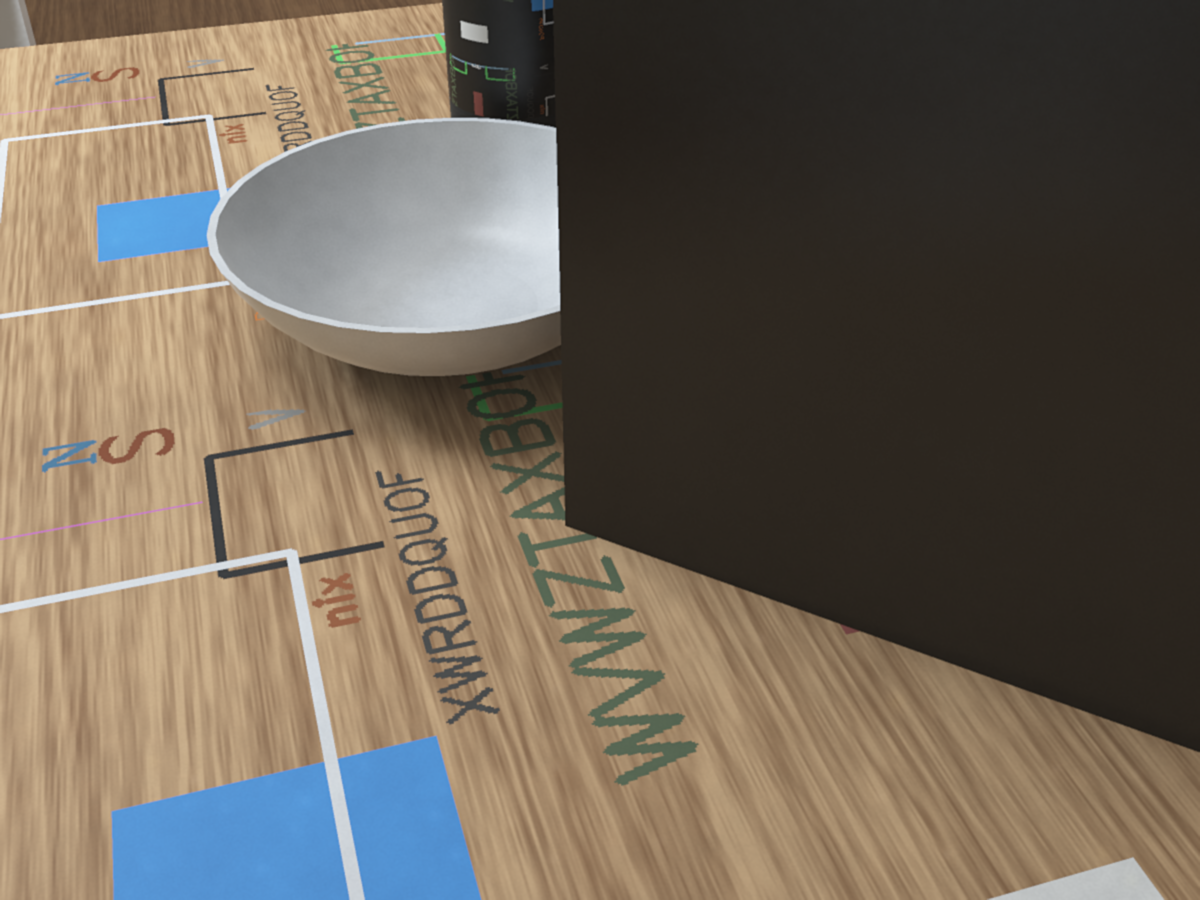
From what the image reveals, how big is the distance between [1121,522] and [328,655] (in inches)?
8.37

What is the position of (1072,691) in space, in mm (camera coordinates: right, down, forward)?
(126, 64, 360)

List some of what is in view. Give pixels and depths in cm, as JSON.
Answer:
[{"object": "bowl", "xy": [403, 244], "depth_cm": 55.3}]

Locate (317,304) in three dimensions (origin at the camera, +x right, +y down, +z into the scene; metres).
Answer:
(-0.108, -0.056, 0.515)

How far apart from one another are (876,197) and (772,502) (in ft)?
0.33

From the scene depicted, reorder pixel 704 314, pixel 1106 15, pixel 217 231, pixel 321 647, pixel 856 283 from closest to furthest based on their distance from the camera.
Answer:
pixel 1106 15, pixel 856 283, pixel 704 314, pixel 321 647, pixel 217 231

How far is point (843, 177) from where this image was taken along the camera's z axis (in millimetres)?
311

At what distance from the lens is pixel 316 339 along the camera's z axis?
1.464 feet

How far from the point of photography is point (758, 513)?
1.248 ft

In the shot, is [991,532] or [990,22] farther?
[991,532]

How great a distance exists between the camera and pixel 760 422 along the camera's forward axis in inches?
14.26

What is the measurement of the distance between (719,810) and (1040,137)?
17.6cm

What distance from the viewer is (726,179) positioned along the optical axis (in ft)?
1.07

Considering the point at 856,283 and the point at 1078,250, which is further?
the point at 856,283

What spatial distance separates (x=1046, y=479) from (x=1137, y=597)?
0.126ft

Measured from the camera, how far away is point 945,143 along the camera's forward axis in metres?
0.29

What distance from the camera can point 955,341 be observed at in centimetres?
32.0

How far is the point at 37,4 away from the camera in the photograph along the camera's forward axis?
2.76 meters
